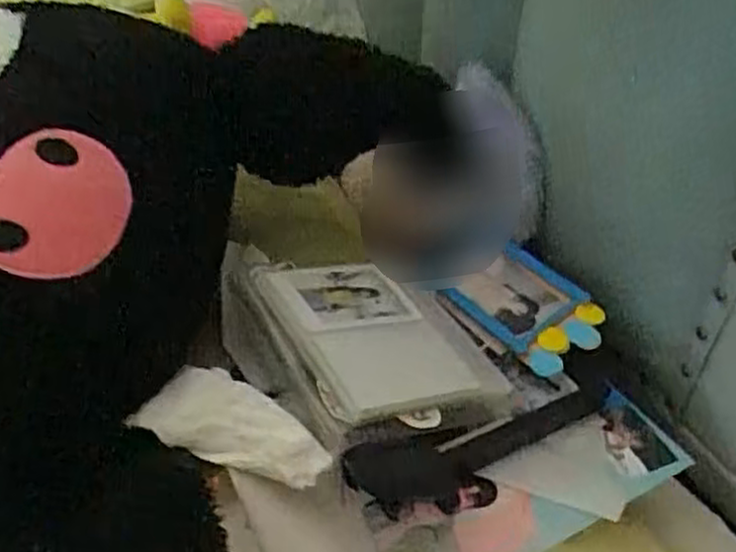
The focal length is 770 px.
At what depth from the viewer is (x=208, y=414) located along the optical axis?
42.9cm

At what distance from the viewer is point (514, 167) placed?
626mm

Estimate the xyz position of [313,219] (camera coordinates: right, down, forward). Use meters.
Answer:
(-0.047, -0.049, 0.666)

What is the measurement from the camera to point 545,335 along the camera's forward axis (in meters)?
0.511

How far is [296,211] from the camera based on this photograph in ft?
2.150

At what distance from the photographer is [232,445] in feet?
1.371

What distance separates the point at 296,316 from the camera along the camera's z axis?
0.478 metres

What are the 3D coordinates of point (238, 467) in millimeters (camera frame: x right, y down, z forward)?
(-69, 102, 413)

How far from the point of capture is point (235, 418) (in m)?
0.426

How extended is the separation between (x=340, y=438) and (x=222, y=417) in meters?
0.068

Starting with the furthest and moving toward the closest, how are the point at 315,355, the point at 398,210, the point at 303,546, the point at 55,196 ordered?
the point at 398,210
the point at 55,196
the point at 315,355
the point at 303,546

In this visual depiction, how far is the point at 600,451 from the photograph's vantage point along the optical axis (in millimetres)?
488

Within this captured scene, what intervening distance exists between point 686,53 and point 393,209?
0.270 m

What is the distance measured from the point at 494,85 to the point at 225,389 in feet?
0.927

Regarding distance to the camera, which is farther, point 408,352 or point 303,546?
point 408,352

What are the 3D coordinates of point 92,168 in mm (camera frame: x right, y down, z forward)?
(-167, -65, 470)

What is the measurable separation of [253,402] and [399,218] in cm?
26.4

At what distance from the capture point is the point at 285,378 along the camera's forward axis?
47.2 centimetres

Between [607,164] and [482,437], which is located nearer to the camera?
[482,437]

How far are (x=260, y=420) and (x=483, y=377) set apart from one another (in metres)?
0.138

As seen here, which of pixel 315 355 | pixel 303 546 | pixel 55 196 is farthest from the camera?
pixel 55 196

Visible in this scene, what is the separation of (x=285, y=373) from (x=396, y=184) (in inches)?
7.79

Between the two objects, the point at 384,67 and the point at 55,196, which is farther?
the point at 55,196
